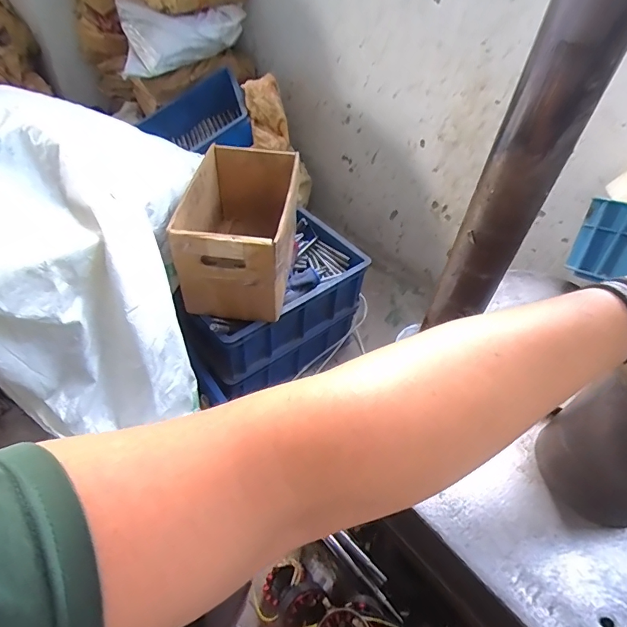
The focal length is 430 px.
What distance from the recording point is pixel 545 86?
1.079 feet

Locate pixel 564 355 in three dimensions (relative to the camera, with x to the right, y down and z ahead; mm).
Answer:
(149, 25, 251)

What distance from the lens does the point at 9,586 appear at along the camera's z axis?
0.515 ft

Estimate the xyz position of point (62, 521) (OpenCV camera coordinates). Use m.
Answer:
(-0.101, 0.084, 0.172)

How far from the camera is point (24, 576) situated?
160 millimetres

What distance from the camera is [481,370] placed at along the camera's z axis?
0.232 m

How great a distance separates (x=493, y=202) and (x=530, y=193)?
0.034 meters

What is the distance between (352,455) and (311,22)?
136.5 centimetres

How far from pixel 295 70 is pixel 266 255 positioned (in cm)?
96.7

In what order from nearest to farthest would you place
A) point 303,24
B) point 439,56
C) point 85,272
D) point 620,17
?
point 620,17, point 85,272, point 439,56, point 303,24

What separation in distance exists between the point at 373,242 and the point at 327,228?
42.8cm

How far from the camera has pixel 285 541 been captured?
0.217 meters

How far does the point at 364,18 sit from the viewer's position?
42.37 inches

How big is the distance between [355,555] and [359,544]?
0.044 metres

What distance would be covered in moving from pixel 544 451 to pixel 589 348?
12.04 inches

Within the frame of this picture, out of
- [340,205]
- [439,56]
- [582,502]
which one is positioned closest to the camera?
[582,502]

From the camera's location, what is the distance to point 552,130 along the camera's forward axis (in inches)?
13.64

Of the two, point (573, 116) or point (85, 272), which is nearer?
point (573, 116)

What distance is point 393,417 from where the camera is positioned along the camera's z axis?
0.205m

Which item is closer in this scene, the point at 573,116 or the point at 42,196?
the point at 573,116

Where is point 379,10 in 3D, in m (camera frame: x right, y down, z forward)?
(0.162, -0.748, 1.049)

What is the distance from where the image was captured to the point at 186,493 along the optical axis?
188 mm

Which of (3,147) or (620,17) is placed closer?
(620,17)
